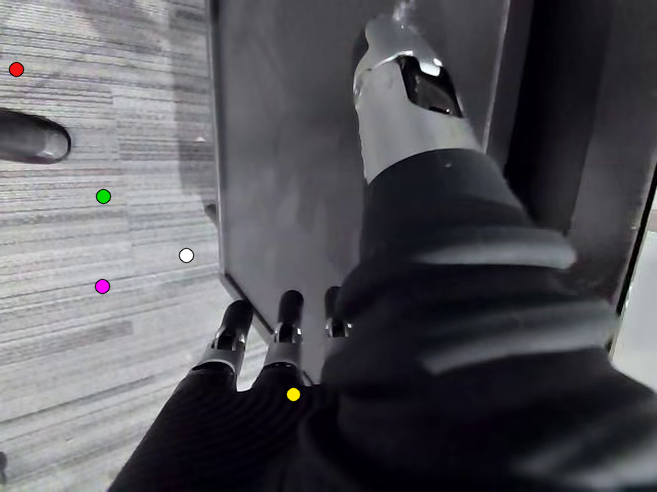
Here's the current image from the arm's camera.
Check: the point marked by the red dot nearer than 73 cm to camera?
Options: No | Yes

Yes

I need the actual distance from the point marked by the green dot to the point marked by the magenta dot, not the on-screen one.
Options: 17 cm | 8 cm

17 cm

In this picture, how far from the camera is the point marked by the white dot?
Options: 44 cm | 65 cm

65 cm

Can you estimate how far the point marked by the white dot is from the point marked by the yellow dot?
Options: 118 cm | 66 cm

66 cm

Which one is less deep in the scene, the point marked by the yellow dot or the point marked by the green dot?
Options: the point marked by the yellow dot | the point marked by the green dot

the point marked by the yellow dot

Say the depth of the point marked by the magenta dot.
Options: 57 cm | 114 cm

57 cm

